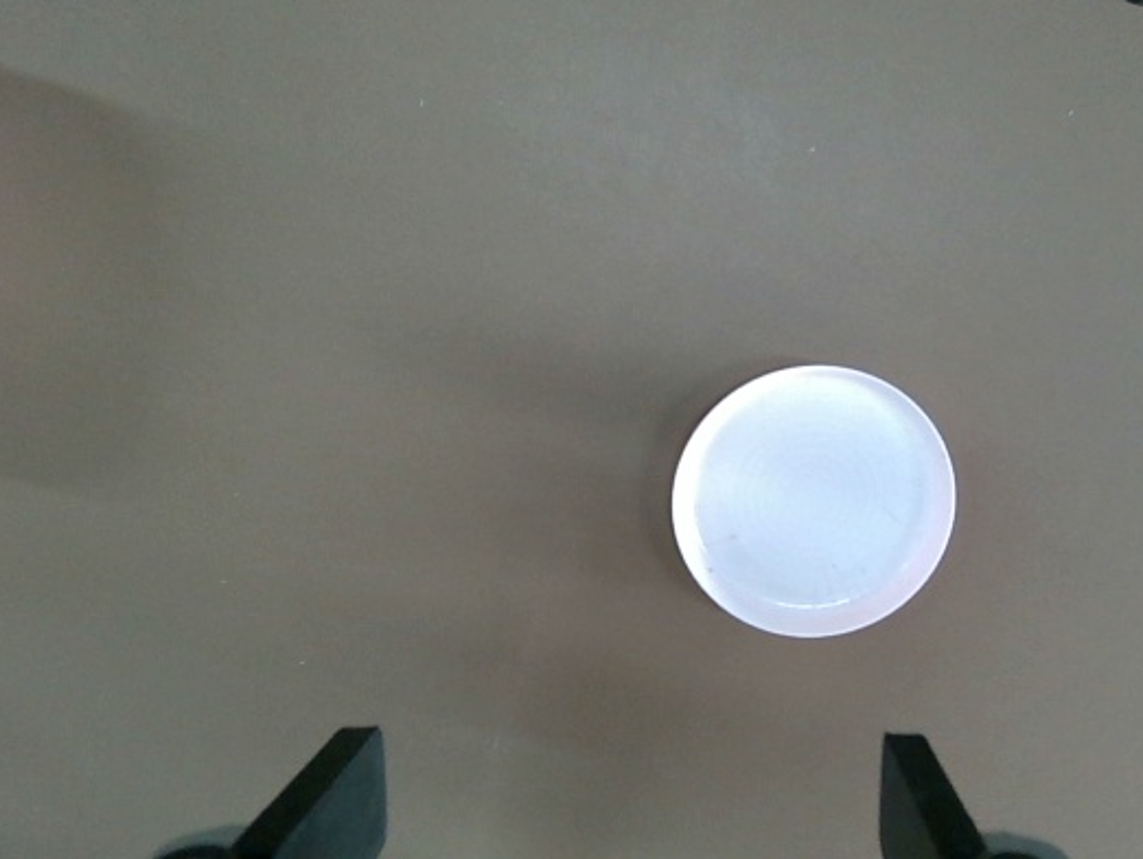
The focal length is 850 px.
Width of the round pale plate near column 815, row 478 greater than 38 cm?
No
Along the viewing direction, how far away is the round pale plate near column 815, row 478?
About 563 mm
